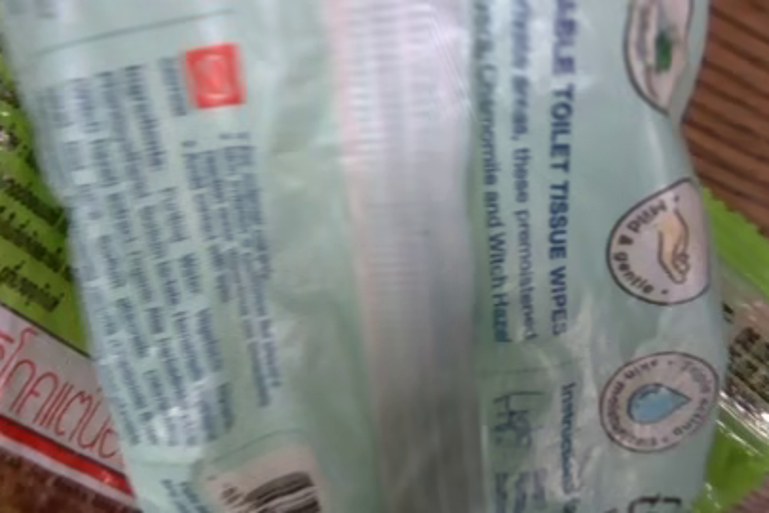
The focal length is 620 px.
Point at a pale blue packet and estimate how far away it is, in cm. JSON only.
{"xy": [373, 181], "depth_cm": 6.7}
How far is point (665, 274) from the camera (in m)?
0.071
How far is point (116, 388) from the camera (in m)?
0.077
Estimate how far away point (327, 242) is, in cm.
7.0
